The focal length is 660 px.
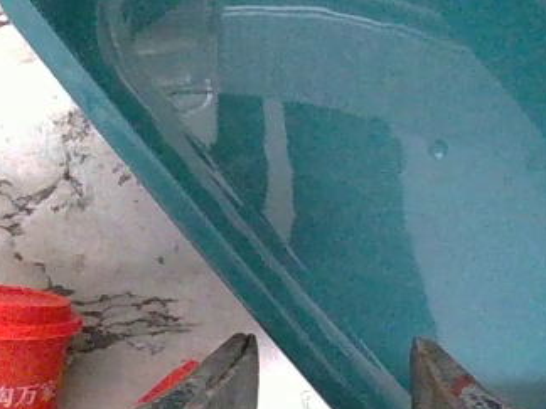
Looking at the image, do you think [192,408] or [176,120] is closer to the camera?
[192,408]

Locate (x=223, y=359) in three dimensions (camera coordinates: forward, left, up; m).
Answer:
(0.125, 0.009, -0.029)

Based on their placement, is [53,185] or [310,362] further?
[53,185]

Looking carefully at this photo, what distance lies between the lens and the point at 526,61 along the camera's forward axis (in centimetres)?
21.7

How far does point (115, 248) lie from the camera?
19.8 centimetres

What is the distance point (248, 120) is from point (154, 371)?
0.261 feet

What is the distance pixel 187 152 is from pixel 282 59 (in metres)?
0.04

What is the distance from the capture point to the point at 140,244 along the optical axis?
7.84 inches

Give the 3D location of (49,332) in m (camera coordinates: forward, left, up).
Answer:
(0.164, 0.054, -0.031)

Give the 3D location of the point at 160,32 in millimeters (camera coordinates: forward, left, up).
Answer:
(208, 33, 51)

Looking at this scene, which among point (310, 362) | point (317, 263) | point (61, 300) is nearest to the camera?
point (310, 362)

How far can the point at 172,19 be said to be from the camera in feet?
0.69

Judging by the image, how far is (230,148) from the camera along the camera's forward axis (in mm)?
203

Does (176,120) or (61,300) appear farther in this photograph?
(176,120)

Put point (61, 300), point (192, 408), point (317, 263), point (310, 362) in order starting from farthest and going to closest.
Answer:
1. point (317, 263)
2. point (61, 300)
3. point (310, 362)
4. point (192, 408)

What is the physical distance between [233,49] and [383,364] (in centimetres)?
10.6

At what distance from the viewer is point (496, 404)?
0.10m

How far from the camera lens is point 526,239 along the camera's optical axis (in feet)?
0.68

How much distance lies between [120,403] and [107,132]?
0.09m

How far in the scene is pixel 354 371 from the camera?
192 millimetres

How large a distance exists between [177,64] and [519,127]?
0.362ft

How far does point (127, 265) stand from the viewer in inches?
7.78

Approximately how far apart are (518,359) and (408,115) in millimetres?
85
